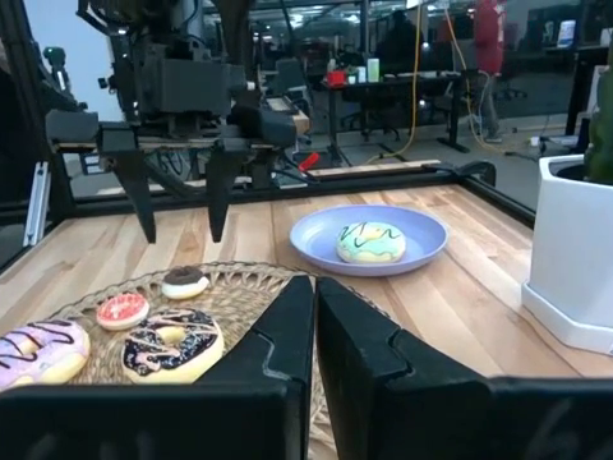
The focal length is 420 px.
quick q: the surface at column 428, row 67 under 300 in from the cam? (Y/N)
Y
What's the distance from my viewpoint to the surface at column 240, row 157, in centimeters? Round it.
32
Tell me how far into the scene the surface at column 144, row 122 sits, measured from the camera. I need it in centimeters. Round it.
29
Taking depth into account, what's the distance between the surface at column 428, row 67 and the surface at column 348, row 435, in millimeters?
4544
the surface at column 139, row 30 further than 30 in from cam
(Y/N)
N
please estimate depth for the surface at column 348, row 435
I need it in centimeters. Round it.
8
